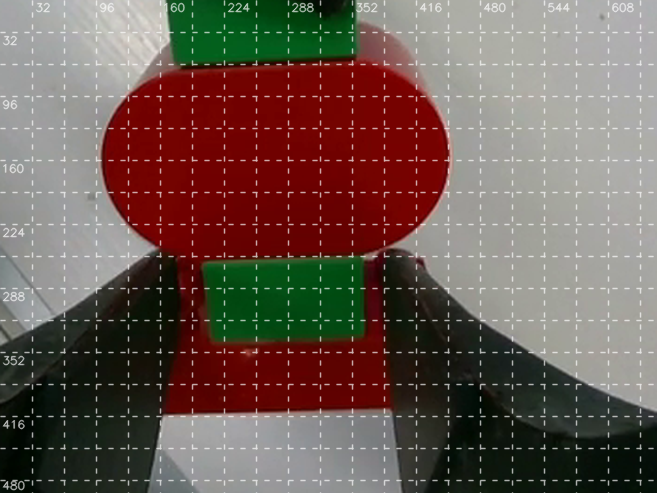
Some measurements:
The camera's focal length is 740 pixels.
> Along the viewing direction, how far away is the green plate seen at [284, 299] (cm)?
14.5 centimetres
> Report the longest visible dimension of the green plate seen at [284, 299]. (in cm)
3.1 centimetres
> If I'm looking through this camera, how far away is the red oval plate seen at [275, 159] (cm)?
13.6 centimetres
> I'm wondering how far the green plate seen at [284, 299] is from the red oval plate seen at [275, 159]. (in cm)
2.9 centimetres
